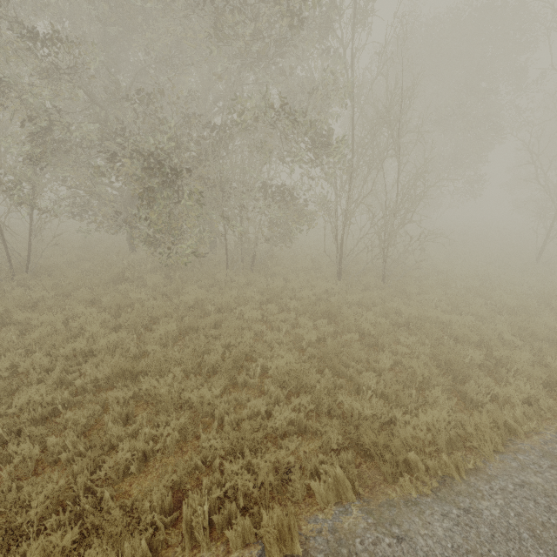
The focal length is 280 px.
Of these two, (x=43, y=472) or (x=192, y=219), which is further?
(x=192, y=219)

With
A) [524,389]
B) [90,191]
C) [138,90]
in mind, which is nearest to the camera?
[524,389]

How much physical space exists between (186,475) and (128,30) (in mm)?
14074

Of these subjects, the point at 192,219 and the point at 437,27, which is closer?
the point at 192,219

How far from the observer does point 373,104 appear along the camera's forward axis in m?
10.3

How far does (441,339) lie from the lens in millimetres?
7535

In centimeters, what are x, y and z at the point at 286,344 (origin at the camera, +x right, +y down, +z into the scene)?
(22, 171, 726)

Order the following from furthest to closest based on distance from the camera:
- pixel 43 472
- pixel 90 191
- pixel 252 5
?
pixel 90 191 > pixel 252 5 > pixel 43 472

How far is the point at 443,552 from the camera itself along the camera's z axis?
2.96 meters

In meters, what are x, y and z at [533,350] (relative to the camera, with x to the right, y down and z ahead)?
(6.41, 1.81, 7.01)

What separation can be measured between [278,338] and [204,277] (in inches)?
196

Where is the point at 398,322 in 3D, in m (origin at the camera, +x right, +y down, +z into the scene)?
(3.71, 1.36, 8.62)

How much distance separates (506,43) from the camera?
1766 cm

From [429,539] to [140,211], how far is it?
349 inches

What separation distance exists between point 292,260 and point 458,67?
1910 cm

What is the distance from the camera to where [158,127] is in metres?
10.1

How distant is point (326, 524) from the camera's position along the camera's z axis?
329 cm

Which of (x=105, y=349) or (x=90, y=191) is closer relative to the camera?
(x=105, y=349)

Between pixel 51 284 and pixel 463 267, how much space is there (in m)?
18.0

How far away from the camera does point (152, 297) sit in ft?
29.5

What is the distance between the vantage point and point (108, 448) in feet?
13.8

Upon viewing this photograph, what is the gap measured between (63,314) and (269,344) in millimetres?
6071

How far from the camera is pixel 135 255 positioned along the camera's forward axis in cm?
1309
